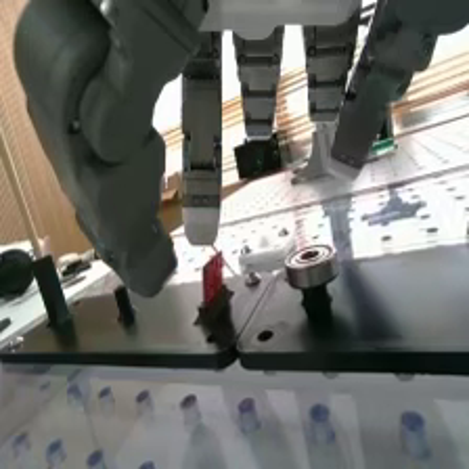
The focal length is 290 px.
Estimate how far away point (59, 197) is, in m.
2.663
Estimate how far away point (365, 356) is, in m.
0.094
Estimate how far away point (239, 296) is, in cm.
16.1
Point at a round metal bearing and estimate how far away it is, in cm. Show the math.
Position in the image: (317, 266)
Edges: (287, 275), (336, 258)
Span in pixels = sqrt((336 - 287)^2 + (275 - 258)^2) = 52 px
Actual span ≈ 2.2 cm
Distance = focal length * actual span / span in pixels = 290 * 2.2 / 52 = 12.3 cm
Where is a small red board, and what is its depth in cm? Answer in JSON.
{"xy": [212, 277], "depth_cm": 15.8}
